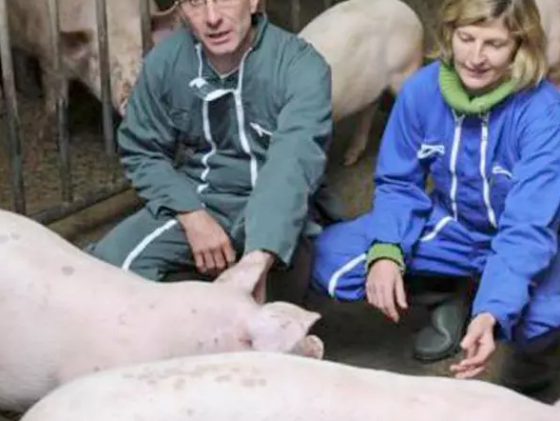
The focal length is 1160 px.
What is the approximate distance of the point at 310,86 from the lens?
2.63 meters

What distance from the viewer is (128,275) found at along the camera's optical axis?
6.97ft

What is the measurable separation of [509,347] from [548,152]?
1.89 feet

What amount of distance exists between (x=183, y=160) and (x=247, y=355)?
114 cm

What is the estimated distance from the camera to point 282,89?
266 cm

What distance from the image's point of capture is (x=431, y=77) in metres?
2.60

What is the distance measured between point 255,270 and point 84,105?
96.2 inches

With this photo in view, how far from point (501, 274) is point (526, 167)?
0.88 ft

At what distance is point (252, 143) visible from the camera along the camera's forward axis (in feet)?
8.95

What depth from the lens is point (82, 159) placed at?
395 centimetres

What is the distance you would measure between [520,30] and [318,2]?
2256mm

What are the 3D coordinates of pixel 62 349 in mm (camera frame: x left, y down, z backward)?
(382, 243, -2047)

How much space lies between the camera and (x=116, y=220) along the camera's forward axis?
3570 mm

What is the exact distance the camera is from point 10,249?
2144 millimetres

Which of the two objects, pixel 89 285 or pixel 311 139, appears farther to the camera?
pixel 311 139

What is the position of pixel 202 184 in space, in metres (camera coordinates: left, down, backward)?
(0.18, -0.06, -2.78)

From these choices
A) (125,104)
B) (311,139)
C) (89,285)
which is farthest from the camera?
(125,104)

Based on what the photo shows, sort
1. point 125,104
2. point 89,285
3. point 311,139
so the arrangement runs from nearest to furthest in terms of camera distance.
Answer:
point 89,285 → point 311,139 → point 125,104

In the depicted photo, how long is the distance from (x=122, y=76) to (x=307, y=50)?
1.08 metres

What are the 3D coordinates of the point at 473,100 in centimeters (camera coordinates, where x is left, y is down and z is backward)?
(-41, -23, -246)

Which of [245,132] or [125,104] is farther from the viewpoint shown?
[125,104]

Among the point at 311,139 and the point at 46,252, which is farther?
the point at 311,139

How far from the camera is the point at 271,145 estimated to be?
8.48 feet
